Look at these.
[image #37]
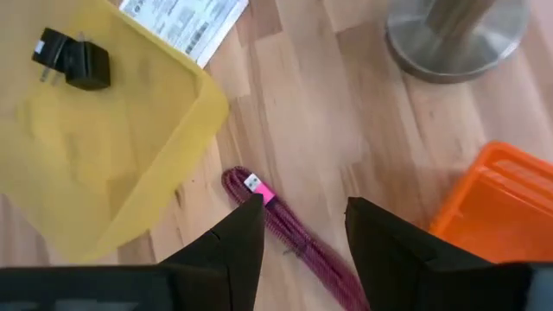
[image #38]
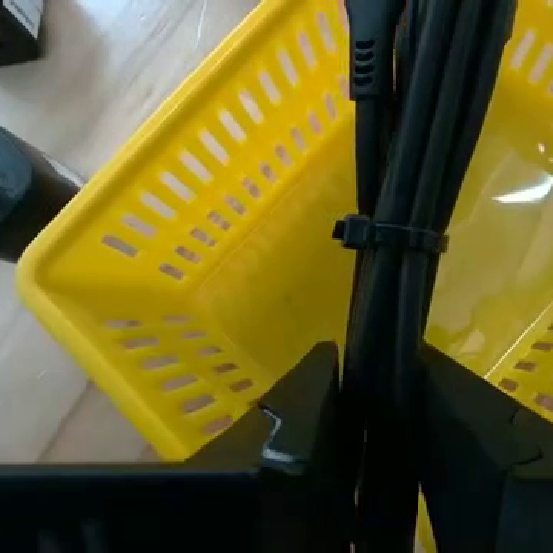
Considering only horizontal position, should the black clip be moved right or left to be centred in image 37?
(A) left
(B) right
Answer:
(B)
